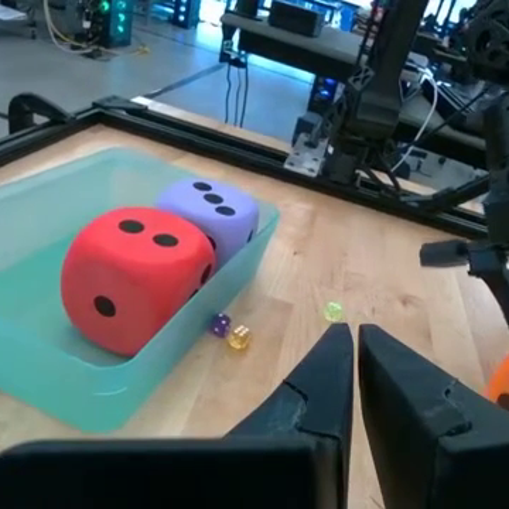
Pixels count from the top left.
The breadth of the red die is about 102 mm.
